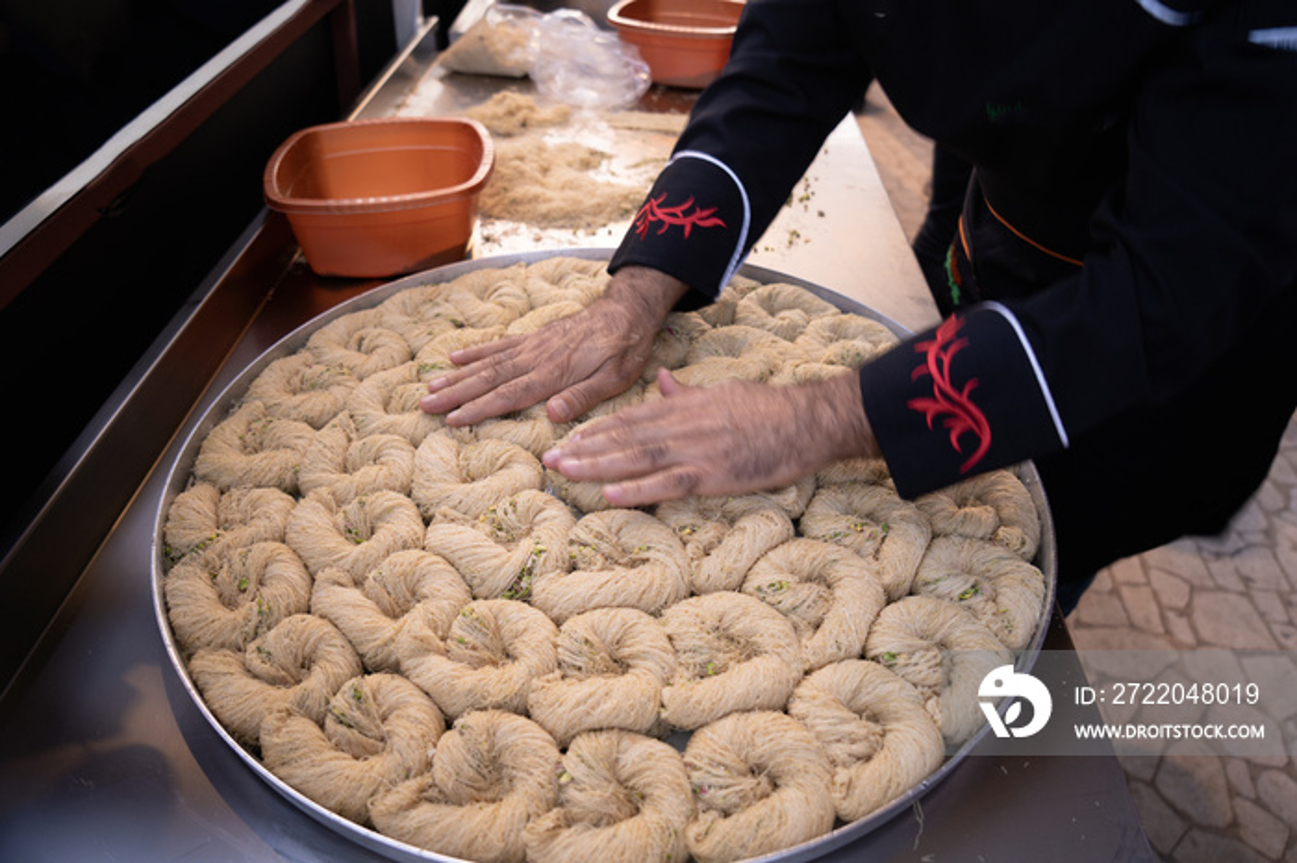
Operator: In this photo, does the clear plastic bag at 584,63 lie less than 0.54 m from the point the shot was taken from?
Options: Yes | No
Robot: No
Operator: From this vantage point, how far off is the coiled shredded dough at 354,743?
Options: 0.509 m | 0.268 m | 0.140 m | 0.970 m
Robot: 0.509 m
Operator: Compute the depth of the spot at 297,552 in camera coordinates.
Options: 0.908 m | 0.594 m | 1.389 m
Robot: 0.594 m
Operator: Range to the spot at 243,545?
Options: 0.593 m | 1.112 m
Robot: 0.593 m
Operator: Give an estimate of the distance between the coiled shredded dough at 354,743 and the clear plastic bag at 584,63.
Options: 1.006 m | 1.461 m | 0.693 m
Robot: 1.006 m
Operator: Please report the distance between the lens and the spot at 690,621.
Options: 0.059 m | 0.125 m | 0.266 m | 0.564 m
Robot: 0.564 m
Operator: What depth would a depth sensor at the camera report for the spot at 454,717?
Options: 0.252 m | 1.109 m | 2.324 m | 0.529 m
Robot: 0.529 m
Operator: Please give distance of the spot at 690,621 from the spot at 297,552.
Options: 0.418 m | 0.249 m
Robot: 0.249 m
